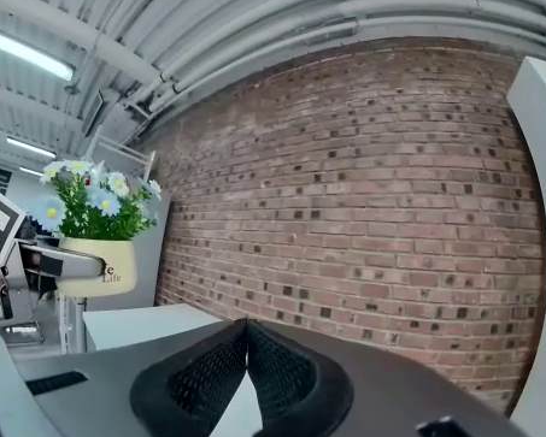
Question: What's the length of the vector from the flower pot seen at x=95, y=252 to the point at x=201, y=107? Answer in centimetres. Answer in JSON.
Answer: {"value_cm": 176.1}

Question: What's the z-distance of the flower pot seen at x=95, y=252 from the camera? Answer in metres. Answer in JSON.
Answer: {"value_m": 0.173}

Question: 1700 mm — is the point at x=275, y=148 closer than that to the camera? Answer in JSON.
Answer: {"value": true}

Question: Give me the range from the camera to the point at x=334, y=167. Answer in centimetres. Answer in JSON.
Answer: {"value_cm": 82.2}

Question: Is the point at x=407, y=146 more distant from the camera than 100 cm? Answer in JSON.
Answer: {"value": false}

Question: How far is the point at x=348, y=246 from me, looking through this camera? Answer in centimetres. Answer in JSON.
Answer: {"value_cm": 71.7}

